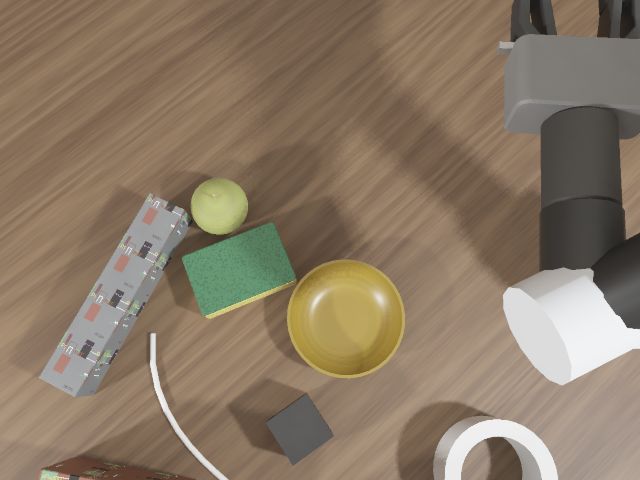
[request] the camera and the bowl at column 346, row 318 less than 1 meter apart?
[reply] yes
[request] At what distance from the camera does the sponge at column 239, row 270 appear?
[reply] about 0.566 meters
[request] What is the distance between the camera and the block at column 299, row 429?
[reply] about 0.519 meters
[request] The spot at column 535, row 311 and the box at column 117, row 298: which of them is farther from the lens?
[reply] the box at column 117, row 298
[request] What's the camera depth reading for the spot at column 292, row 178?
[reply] about 0.628 meters
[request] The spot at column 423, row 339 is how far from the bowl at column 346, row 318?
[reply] about 0.086 meters
